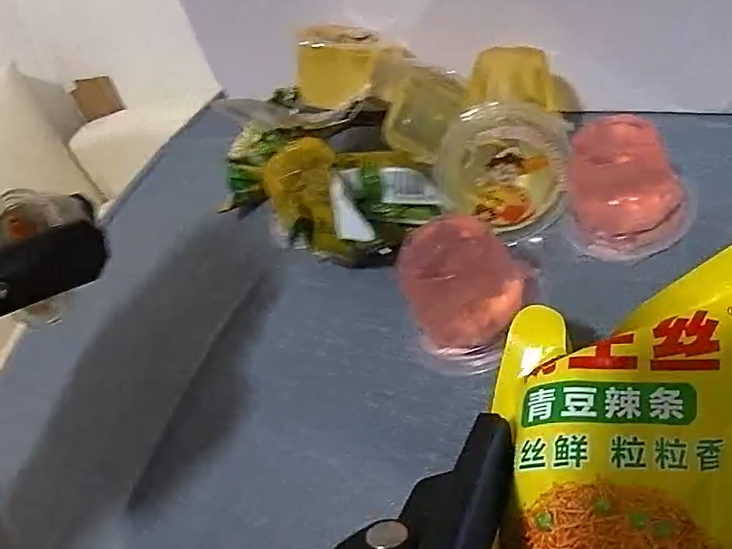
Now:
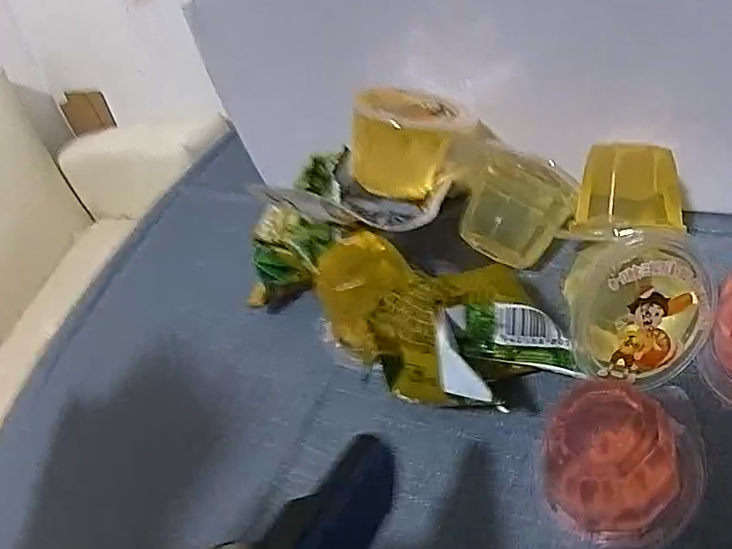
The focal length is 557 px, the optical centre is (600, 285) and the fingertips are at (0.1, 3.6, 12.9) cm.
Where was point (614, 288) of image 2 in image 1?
[472, 149]
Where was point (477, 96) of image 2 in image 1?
[402, 28]
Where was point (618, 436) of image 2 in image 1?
[454, 253]
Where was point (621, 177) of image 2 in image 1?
[499, 73]
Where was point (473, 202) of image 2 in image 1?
[394, 111]
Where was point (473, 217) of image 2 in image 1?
[393, 122]
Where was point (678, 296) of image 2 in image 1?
[532, 157]
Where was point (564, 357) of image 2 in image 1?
[440, 213]
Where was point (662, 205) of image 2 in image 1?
[526, 88]
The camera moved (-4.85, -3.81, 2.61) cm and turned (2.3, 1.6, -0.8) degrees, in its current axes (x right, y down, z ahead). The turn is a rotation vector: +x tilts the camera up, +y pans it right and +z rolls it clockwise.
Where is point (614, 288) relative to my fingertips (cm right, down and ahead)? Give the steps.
Match in image 1: (472, 149)
Lens distortion: small
Without the rotation = (472, 149) rotated by (-2.3, -1.6, 0.8) degrees = (459, 170)
Parallax in x = 459 - 614 = -155 px
Pixels from centre = 459 - 600 = -141 px
Depth = (focal length · move right - pixels from centre · move ahead) / parallax = (557 · (-4.85) - (-141) · 2.61) / (-155) = (-2701.45 - (-368.01)) / (-155) = -2333.44 / (-155) = 15.1 cm
Right of the camera = (x - centre x) · depth / focal length = (614 - 600) · 15.1 / 557 = 0.4 cm
Down from the camera = (y - centre y) · depth / focal length = (288 - 285) · 15.1 / 557 = 0.1 cm
From the fingertips = (right, down, depth) - fingertips = (0.4, 0.1, 15.1) - (0.1, 3.6, 12.9) = (0.3, -3.5, 2.2) cm
Would closing now pinch that exact spot? no
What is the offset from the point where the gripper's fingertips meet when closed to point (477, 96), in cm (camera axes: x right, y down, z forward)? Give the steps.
Match in image 1: (402, 28)
Lens distortion: too large to triangulate
Estimated depth ≈ 18.7 cm
Right of the camera ≈ -4.4 cm
Down from the camera ≈ -6.7 cm
From the fingertips = (right, down, depth) - fingertips = (-4.4, -6.7, 18.7) - (0.1, 3.6, 12.9) = (-4.5, -10.3, 5.8) cm
Would closing now pinch that exact spot? no
